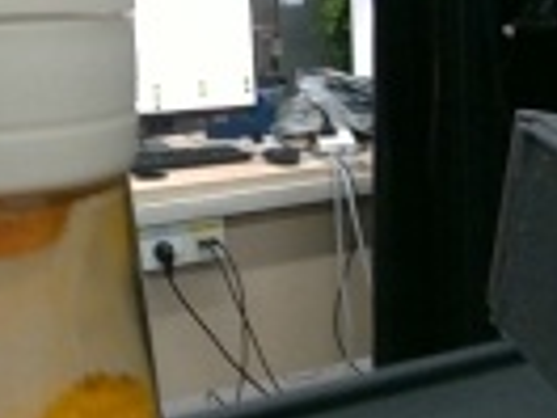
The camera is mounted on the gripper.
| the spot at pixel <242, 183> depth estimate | 1.60 m |
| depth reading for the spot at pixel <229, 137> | 1.89 m |
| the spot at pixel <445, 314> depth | 1.38 m |
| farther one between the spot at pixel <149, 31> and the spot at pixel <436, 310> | the spot at pixel <149, 31> |
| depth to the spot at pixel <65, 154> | 0.12 m |
